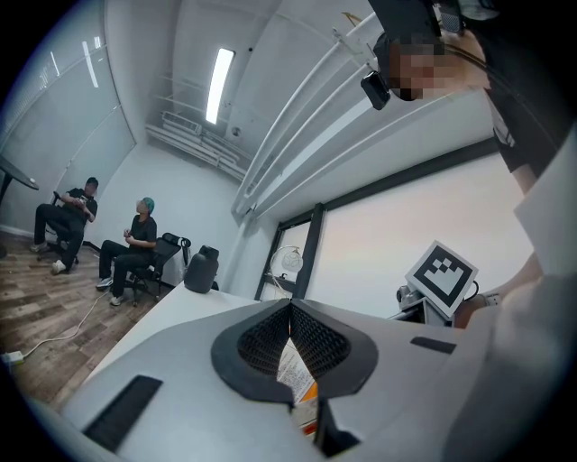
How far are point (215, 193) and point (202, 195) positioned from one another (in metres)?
0.306

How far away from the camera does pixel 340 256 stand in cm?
103.6

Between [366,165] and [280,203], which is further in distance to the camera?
[280,203]

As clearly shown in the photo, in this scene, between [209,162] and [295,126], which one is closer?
[295,126]

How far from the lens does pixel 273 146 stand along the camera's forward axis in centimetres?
115.8

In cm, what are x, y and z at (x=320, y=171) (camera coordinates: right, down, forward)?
(26.4, -49.0, 104.5)

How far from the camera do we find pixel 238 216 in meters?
3.055

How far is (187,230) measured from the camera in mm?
2387

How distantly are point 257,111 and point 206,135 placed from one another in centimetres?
132.6

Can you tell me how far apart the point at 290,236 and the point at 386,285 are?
53.32 inches

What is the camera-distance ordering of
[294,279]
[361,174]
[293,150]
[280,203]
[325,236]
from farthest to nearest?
[280,203]
[294,279]
[325,236]
[293,150]
[361,174]

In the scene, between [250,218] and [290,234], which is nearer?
[290,234]

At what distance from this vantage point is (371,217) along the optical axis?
919 mm

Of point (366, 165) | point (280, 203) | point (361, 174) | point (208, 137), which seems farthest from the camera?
point (208, 137)

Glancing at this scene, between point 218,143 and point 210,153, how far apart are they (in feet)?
1.235

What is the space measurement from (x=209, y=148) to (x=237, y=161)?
2.183 ft

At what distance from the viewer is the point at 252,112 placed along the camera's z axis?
6.169 feet

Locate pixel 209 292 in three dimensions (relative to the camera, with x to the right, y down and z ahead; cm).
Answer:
(-40.6, 31.6, 61.2)

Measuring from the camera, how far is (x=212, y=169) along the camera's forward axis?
2.842 m

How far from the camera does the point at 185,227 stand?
7.750 feet

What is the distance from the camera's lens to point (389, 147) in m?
0.630

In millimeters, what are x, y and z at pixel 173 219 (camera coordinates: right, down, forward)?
(-2293, -240, 2244)

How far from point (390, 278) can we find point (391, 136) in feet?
2.653
